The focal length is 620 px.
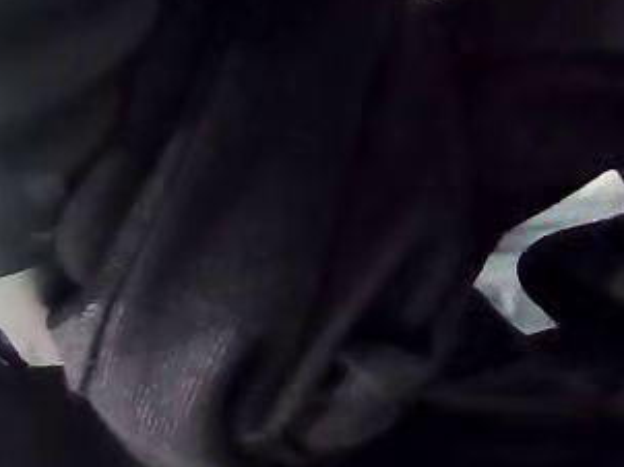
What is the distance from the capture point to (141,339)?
0.063 meters

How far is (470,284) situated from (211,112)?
1.53 inches

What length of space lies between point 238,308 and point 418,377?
0.078 ft

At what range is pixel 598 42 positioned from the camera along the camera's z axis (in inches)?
3.15

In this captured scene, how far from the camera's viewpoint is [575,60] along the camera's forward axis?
8.1 centimetres

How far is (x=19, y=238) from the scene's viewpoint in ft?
0.207

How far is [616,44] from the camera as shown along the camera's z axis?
0.259 feet

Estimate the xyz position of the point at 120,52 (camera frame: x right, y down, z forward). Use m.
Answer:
(-0.016, -0.016, 0.053)

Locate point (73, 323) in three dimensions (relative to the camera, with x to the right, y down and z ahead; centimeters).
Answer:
(-2.5, 0.9, 6.4)

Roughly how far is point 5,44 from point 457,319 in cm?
5.6

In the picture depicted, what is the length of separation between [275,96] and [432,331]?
33mm

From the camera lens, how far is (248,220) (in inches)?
2.43

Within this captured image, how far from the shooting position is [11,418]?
0.109 m

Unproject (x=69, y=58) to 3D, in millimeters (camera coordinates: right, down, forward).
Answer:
(-20, -14, 50)

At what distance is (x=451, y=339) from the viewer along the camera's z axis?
75 mm

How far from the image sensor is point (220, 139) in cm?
6.0

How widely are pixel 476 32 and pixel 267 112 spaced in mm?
38

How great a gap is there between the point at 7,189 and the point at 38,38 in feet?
0.053
